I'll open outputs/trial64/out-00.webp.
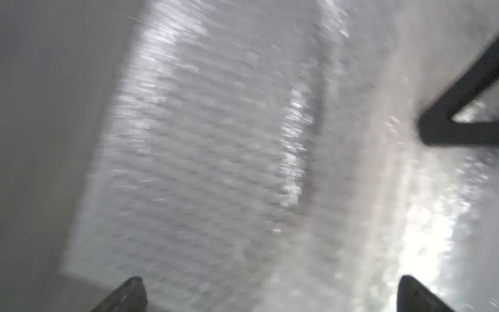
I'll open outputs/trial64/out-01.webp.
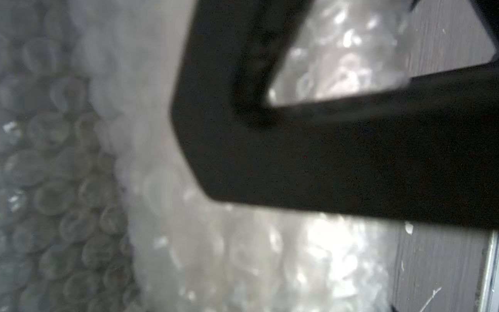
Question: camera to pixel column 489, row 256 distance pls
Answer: 220 mm

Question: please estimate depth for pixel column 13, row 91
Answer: 70 mm

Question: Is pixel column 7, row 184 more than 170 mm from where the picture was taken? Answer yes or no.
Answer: no

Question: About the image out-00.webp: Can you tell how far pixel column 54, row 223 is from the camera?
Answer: 202 mm

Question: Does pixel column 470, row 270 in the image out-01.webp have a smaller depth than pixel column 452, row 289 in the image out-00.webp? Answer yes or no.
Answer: no

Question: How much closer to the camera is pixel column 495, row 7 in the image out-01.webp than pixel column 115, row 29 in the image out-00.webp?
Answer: 135 mm

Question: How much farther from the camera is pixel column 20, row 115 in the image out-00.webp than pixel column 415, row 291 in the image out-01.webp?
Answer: 36 mm

